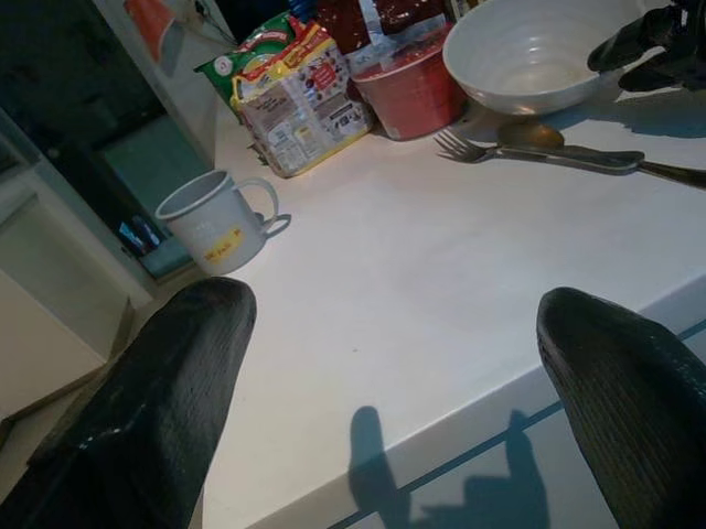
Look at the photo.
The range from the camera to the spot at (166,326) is 74 millimeters.
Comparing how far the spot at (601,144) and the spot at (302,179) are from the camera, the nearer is the spot at (601,144).
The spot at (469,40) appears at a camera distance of 433 millimeters.
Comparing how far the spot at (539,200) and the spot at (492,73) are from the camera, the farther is the spot at (492,73).
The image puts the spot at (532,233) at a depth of 295 millimeters.
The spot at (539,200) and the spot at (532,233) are 38 millimeters apart.
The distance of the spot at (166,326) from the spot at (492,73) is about 445 millimeters.
